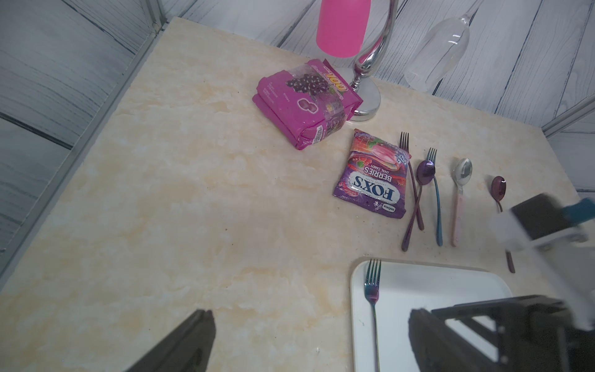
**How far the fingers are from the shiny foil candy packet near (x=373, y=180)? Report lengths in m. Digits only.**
0.307

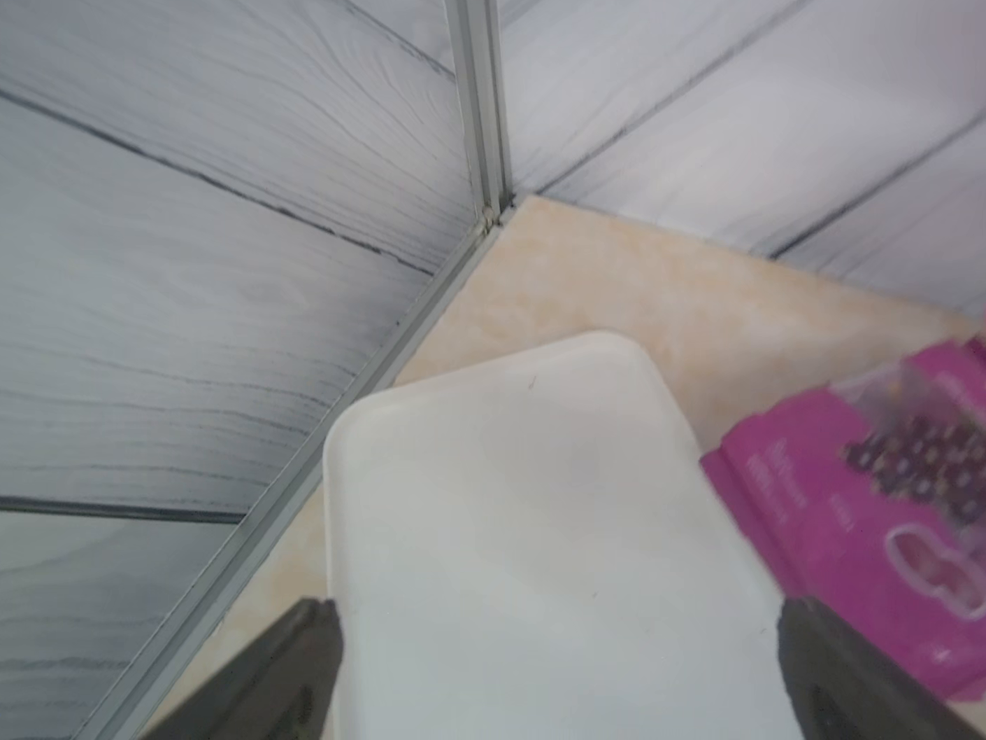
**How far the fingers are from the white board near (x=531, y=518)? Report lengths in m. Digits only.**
0.172

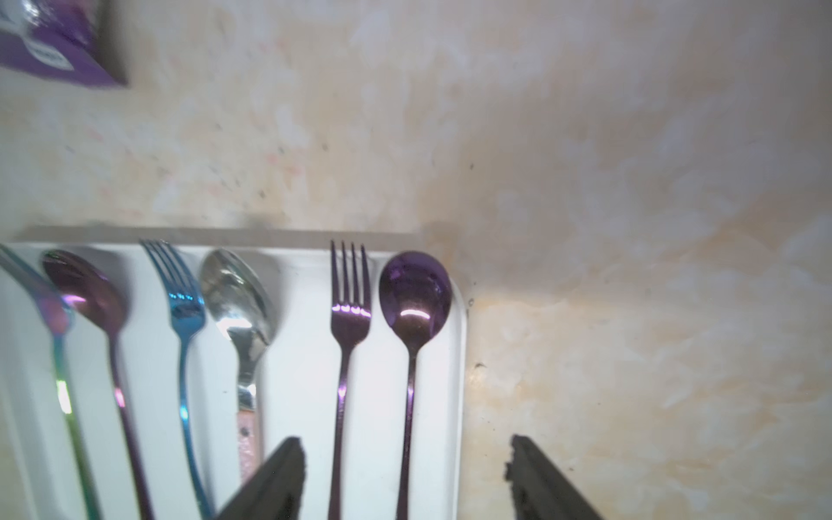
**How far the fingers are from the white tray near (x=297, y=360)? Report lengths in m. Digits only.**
0.110

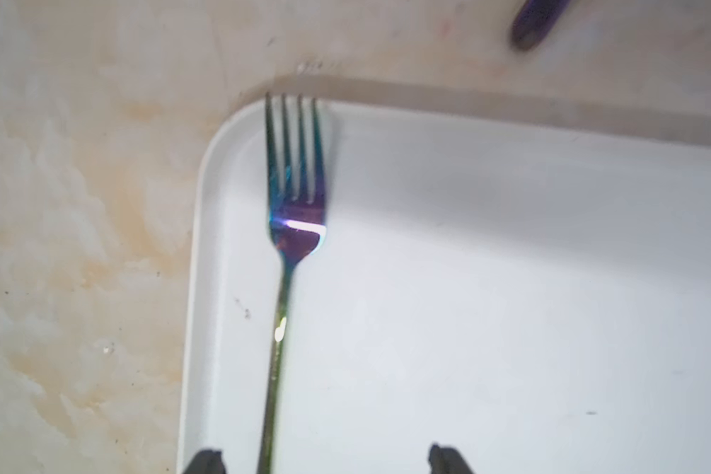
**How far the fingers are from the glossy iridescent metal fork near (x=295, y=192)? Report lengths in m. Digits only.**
0.089

